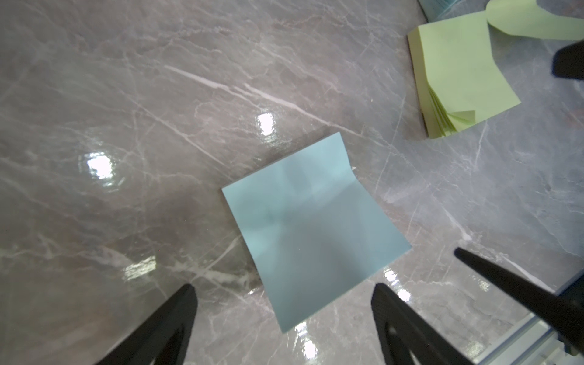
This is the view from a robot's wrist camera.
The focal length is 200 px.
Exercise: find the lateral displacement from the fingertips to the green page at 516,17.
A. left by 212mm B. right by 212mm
B
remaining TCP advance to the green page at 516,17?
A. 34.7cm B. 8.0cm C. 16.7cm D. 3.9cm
C
